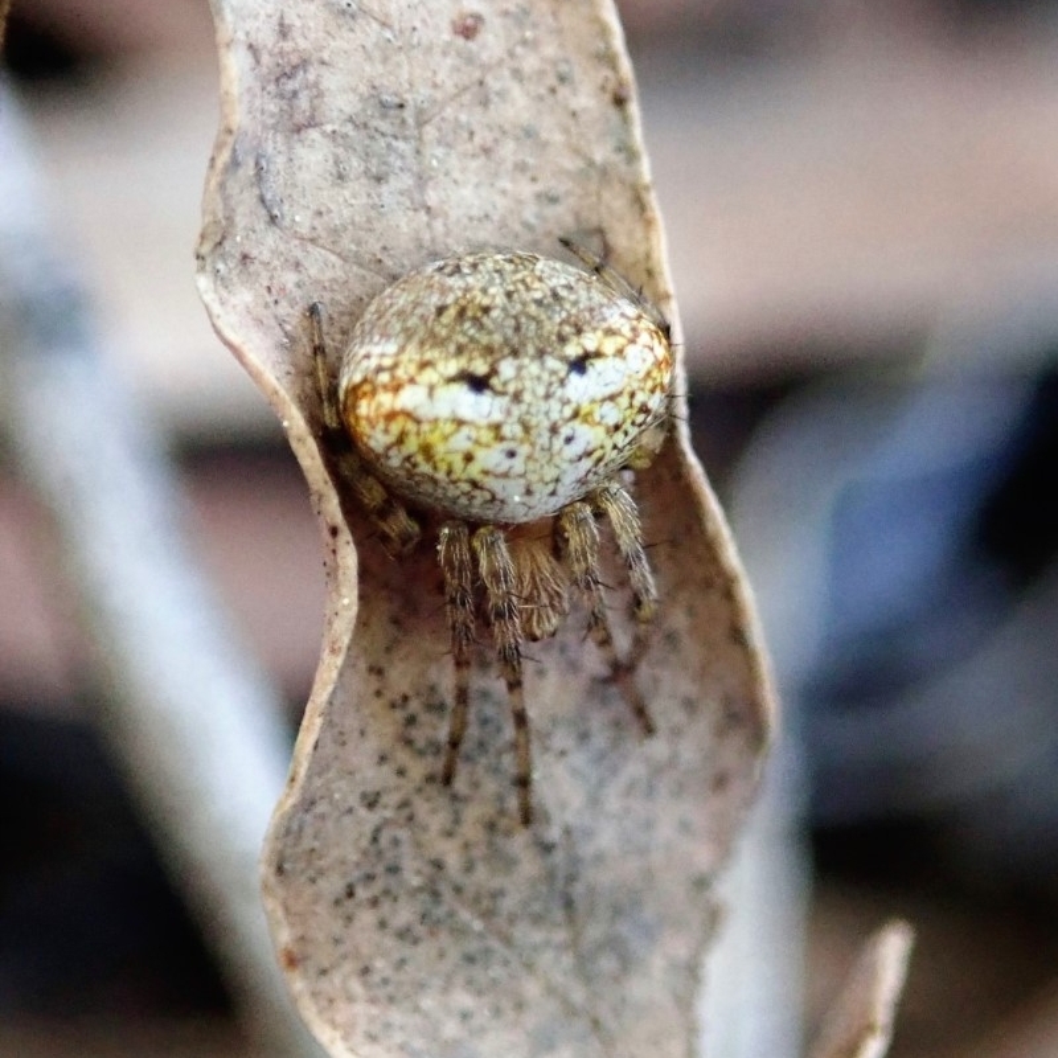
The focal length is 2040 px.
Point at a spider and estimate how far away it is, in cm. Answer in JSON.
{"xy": [507, 450], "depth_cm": 4.3}
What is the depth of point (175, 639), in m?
0.06
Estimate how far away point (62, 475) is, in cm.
5.7
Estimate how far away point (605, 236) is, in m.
0.04
